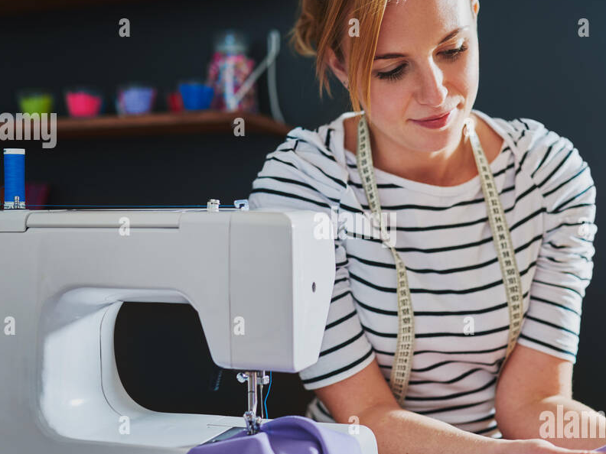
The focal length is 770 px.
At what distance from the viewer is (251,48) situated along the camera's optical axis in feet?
8.99

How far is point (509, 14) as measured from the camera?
2.36 meters

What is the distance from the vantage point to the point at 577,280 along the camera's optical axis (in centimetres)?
131

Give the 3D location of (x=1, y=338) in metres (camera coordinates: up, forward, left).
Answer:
(-0.14, 1.01, 0.39)

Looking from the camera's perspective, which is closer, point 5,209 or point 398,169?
point 5,209

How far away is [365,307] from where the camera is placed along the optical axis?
4.45 feet

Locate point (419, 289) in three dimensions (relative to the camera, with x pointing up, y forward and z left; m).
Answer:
(-0.11, 1.36, -0.21)

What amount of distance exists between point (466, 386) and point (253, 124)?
55.5 inches

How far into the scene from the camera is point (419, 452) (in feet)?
3.43

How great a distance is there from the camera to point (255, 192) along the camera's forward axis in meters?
1.38

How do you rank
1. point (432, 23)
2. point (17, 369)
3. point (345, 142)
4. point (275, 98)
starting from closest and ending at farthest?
point (17, 369) < point (432, 23) < point (345, 142) < point (275, 98)

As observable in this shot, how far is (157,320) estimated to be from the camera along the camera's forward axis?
2.90m

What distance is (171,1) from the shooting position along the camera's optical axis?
2.86m

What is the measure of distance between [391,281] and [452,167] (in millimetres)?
252

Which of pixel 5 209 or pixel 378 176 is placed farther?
pixel 378 176

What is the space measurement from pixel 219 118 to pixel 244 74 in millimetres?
238

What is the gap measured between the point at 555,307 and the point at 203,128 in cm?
164

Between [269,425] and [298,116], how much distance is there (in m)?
1.88

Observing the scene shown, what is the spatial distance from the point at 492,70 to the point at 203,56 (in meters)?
1.05

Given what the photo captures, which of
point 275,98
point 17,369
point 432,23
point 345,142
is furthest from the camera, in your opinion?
point 275,98

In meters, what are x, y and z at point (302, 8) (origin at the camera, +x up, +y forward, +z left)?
(0.39, 1.40, 0.00)

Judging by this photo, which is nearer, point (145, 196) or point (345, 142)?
point (345, 142)

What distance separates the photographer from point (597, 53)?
2.25m
